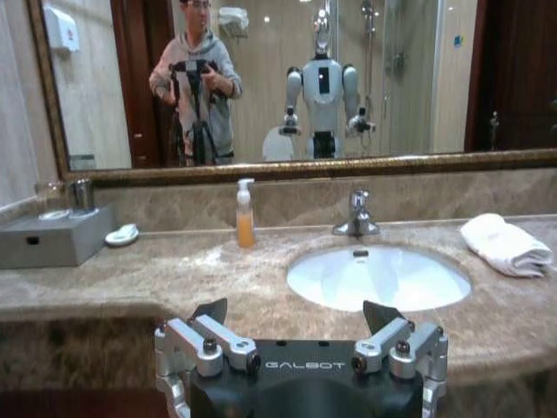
distance from camera to the towel at 506,244: 21 in
distant one of the spot at 470,103, the spot at 125,260: The spot at 470,103
the spot at 531,67 distance from viewpoint: 52 in
the spot at 205,63 depth from viewpoint: 59 in
